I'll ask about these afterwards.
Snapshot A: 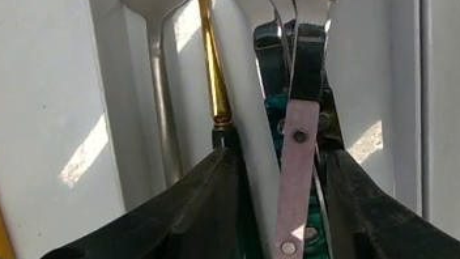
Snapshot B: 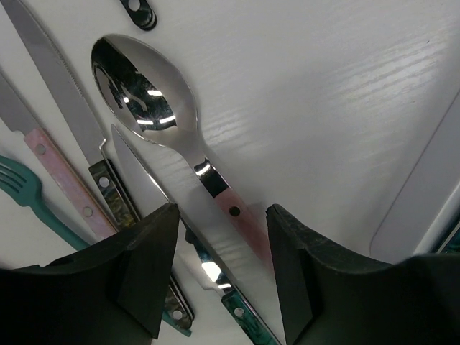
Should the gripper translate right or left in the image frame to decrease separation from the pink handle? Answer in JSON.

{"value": "left"}

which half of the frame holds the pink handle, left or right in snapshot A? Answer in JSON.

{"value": "right"}

